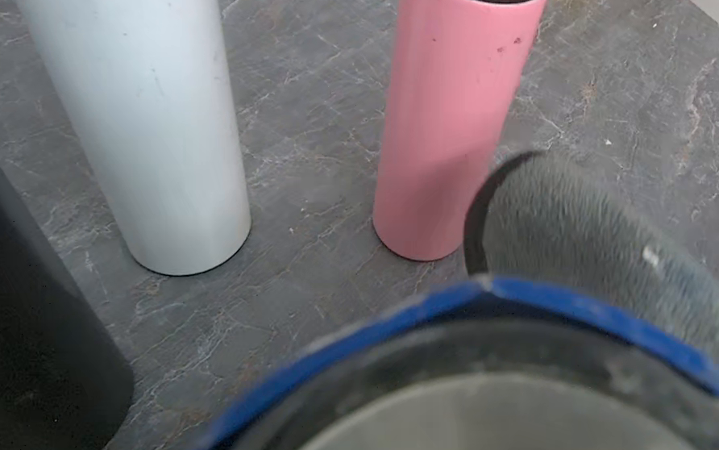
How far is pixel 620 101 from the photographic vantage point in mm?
452

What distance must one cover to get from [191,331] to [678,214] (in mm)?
346

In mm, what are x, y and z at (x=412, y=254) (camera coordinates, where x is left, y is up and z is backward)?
(-36, -17, -346)

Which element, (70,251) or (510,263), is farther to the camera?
(70,251)

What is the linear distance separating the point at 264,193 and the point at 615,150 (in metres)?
0.28

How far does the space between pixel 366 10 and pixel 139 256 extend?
0.908ft

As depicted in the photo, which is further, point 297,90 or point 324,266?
point 297,90

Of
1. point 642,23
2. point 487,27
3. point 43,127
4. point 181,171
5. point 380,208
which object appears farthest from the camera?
point 642,23

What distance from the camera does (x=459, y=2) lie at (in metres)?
0.20

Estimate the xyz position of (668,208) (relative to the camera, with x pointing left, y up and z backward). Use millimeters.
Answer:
(-247, 11, -389)

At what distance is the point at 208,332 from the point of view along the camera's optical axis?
32.6cm

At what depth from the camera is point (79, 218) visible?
1.182 ft

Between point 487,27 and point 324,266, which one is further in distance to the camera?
point 324,266

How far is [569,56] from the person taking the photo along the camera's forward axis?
48.3 cm

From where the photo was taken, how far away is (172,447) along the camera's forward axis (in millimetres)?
296

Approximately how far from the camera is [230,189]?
310 millimetres

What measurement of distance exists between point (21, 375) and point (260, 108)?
0.23 meters

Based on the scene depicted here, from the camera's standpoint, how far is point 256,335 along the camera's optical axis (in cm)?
32.5

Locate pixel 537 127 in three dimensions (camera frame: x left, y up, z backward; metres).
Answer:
(-0.148, 0.076, -0.427)

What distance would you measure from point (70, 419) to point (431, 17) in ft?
0.69

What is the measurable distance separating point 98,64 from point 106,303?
0.15 metres

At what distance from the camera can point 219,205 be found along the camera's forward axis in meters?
0.31

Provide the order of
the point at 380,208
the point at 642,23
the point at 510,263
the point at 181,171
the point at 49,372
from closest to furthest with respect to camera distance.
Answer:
the point at 510,263
the point at 49,372
the point at 181,171
the point at 380,208
the point at 642,23
